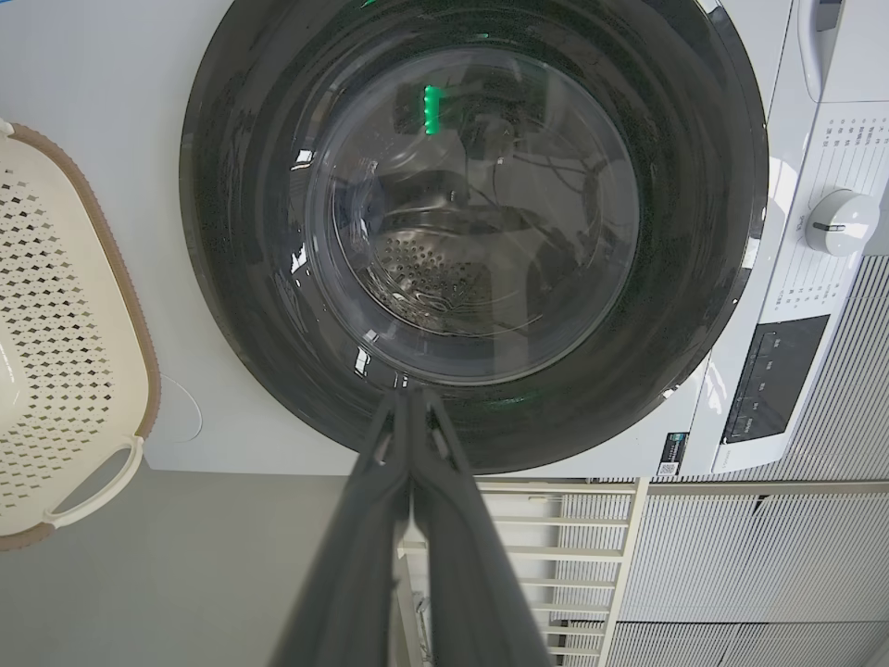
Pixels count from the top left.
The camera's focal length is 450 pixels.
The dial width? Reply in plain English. That'd be about 49 millimetres.
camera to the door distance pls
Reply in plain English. Maybe 364 millimetres.
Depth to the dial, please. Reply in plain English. About 327 millimetres from the camera.
